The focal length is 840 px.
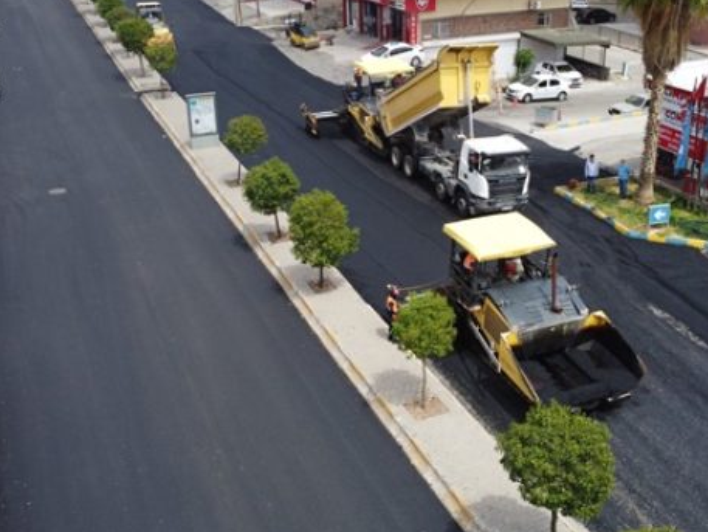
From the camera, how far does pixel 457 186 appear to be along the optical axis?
90.5 ft

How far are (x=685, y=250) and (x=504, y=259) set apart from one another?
30.1ft

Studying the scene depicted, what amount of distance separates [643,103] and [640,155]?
8580mm

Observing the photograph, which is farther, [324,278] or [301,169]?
[301,169]

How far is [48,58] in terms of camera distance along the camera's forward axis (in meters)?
50.8

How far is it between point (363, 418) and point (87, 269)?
10.7 meters

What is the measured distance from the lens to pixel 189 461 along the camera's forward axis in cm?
1620

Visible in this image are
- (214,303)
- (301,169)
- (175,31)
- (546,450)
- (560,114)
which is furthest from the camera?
(175,31)

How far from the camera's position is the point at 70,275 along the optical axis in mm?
23940

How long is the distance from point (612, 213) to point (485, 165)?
476 centimetres

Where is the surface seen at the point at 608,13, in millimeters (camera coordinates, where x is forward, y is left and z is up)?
(64804, -19983, 19885)

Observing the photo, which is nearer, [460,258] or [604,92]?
[460,258]

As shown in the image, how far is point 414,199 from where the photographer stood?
29264mm

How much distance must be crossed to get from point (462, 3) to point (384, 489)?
138 ft

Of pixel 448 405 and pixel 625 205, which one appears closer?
pixel 448 405

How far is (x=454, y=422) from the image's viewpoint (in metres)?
17.0

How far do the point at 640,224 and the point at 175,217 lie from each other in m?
15.0

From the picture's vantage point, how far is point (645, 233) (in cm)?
2584

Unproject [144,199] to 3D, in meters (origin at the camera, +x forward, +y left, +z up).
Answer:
(29.45, 7.14, 2.29)

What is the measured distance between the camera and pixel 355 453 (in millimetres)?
16280

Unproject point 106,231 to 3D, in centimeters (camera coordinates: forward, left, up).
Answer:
(2683, 767, 107)

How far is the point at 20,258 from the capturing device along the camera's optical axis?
82.5ft

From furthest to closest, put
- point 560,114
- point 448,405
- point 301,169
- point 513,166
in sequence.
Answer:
point 560,114, point 301,169, point 513,166, point 448,405
